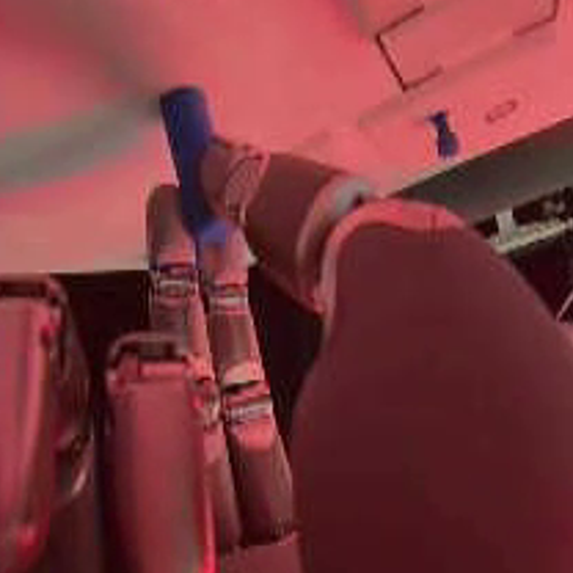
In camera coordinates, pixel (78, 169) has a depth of 15.2 cm.
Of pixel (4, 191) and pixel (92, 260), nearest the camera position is pixel (4, 191).
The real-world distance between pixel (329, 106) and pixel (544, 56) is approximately 12.8 cm.
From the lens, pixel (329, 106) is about 17.5 cm away.
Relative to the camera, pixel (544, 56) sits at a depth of 16.5 cm.
